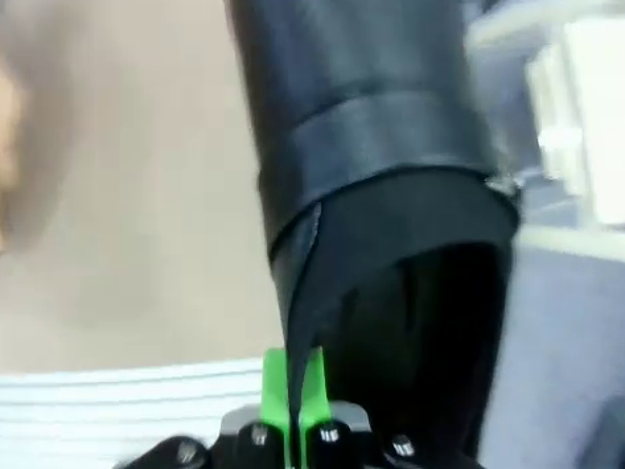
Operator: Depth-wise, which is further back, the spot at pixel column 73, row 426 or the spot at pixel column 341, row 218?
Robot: The spot at pixel column 73, row 426
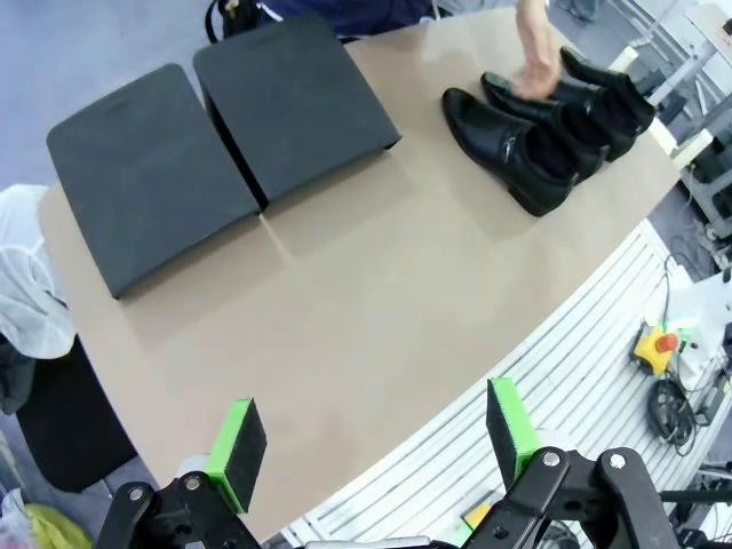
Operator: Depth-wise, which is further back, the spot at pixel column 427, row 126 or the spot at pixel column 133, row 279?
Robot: The spot at pixel column 427, row 126
